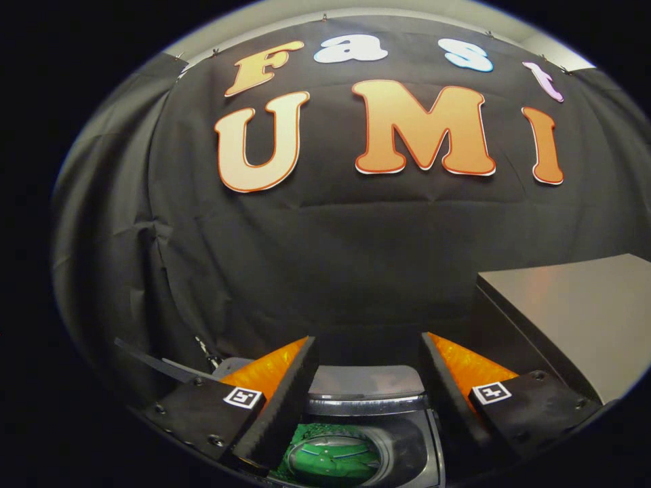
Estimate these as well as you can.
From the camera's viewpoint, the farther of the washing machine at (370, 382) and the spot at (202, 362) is the spot at (202, 362).
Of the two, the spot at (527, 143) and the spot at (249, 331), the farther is the spot at (249, 331).
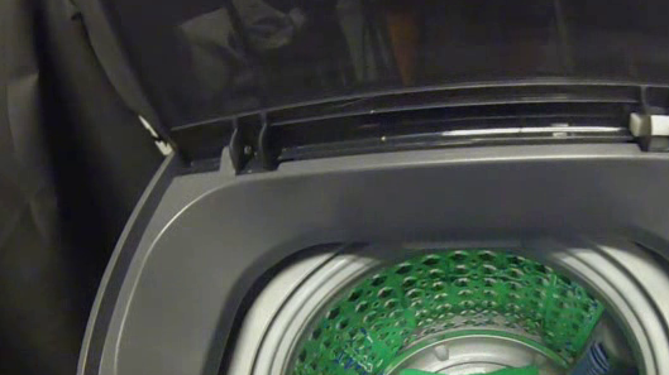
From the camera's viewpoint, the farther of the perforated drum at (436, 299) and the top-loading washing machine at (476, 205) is the perforated drum.
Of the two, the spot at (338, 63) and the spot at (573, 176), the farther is the spot at (338, 63).
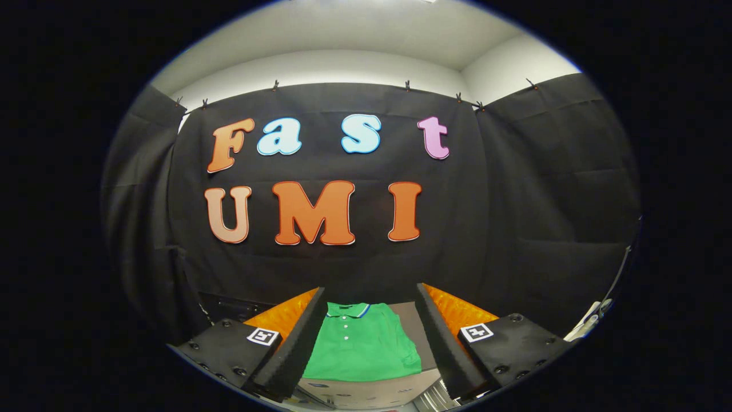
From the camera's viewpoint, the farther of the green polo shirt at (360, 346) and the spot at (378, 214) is the spot at (378, 214).
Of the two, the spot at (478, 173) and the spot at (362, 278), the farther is the spot at (478, 173).
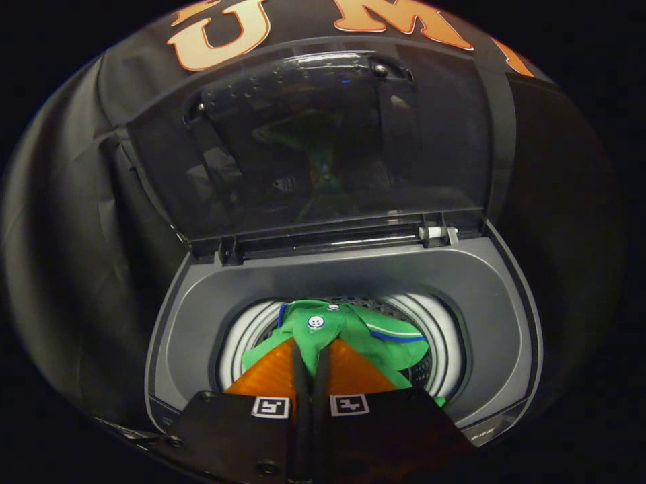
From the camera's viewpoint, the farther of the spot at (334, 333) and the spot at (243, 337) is the spot at (243, 337).
